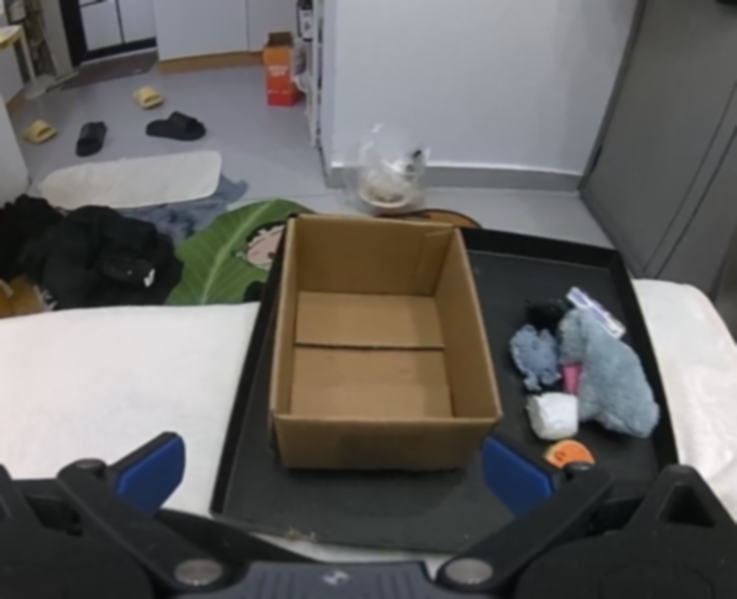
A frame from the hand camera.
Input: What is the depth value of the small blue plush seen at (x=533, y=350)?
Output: That's 41.4 centimetres.
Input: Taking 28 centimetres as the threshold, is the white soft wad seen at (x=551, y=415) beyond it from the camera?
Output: Yep
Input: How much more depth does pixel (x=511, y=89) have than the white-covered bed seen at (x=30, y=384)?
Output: The gap is 86.3 centimetres.
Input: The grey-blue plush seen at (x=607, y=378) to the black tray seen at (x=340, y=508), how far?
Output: About 25.1 centimetres.
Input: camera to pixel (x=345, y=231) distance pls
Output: Maybe 39.7 centimetres.
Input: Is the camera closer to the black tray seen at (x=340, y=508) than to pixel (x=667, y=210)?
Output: Yep
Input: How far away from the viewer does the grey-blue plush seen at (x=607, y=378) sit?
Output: The camera is 36.1 centimetres from the grey-blue plush seen at (x=607, y=378).
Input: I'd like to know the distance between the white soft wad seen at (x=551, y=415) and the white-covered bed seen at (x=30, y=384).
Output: Straight line: 48.6 centimetres.
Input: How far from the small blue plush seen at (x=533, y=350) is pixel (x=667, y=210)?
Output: That's roughly 103.0 centimetres.
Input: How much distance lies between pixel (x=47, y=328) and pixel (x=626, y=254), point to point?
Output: Best guess: 147.7 centimetres.
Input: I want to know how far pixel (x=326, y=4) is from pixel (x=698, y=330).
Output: The distance is about 113.7 centimetres.
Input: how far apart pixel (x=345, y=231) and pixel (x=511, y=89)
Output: approx 109.4 centimetres
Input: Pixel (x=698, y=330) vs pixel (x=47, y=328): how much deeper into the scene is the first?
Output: About 6.7 centimetres further away.
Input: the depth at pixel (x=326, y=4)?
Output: Maybe 105.3 centimetres.
